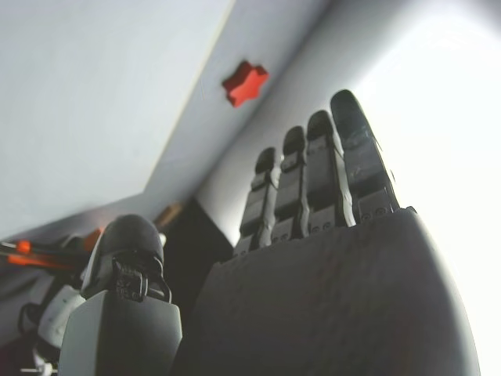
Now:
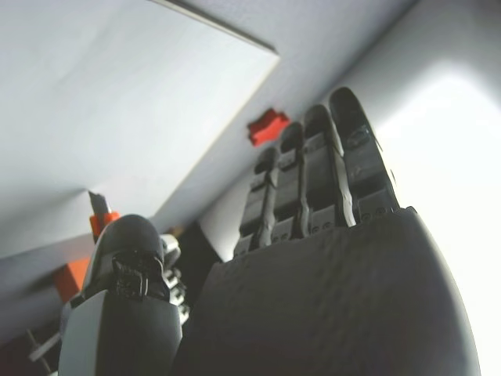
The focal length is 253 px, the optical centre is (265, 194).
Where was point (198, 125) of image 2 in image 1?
[161, 84]
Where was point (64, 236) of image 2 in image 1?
[49, 218]
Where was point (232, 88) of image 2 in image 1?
[189, 36]
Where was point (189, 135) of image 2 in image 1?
[154, 97]
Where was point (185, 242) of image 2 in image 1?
[185, 220]
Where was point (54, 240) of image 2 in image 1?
[39, 223]
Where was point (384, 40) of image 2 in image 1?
out of view
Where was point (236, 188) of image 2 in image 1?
[228, 159]
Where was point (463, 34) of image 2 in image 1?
out of view
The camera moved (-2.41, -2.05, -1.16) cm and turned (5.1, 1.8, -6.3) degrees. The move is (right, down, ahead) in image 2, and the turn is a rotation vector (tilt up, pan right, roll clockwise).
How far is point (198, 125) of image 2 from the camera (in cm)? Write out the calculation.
Match in image 1: (161, 84)
Lens distortion: small
With the camera's turn undone = (161, 84) rotated by (-5.1, -1.8, 6.3) degrees = (167, 98)
Parallax in x = 167 - 198 = -31 px
Pixels from centre = 167 - 265 = -98 px
Depth = (focal length * move right - pixels from centre * move ahead) / parallax = (253 * (-2.41) - (-98) * (-1.16)) / (-31) = (-609.73 - 113.68) / (-31) = -723.41 / (-31) = 23.3 cm
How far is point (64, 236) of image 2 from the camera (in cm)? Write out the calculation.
Match in image 1: (49, 218)
Lens distortion: small
With the camera's turn undone = (49, 218) rotated by (-5.1, -1.8, 6.3) degrees = (30, 217)
Parallax in x = 30 - 64 = -34 px
Pixels from centre = 30 - 265 = -235 px
Depth = (focal length * move right - pixels from centre * move ahead) / parallax = (253 * (-2.41) - (-235) * (-1.16)) / (-34) = (-609.73 - 272.6) / (-34) = -882.33 / (-34) = 26.0 cm
